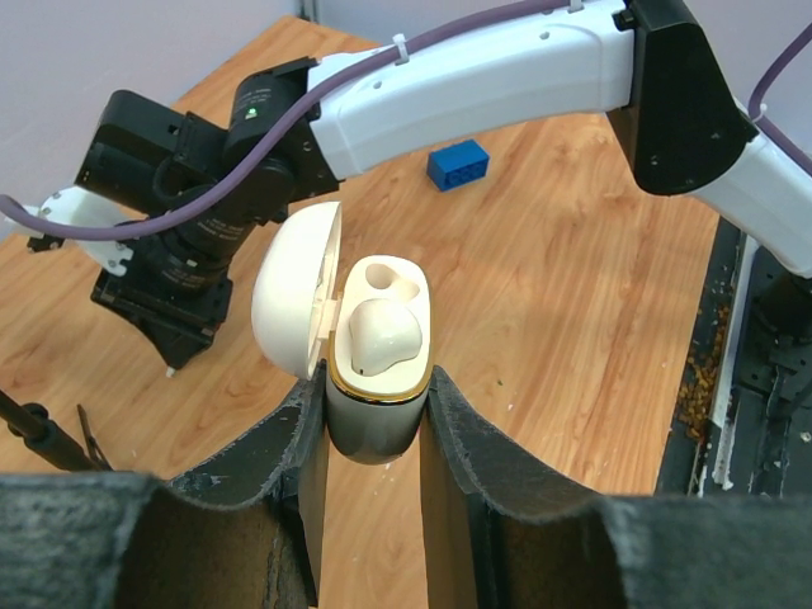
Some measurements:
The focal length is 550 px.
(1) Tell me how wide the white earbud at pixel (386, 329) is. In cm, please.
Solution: 1.4
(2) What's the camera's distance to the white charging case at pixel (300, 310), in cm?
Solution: 10.4
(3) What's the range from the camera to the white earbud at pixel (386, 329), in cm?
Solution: 11.0
